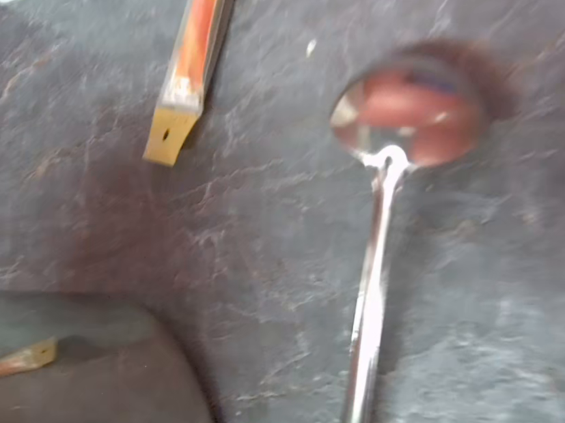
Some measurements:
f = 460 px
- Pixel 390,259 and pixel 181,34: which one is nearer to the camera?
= pixel 390,259
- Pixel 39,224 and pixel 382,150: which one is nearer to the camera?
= pixel 382,150
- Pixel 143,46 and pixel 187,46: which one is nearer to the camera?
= pixel 187,46
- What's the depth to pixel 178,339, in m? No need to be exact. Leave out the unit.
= 0.30
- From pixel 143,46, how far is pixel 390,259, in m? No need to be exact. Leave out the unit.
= 0.26
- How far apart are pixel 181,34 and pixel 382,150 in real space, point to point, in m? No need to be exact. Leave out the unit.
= 0.18
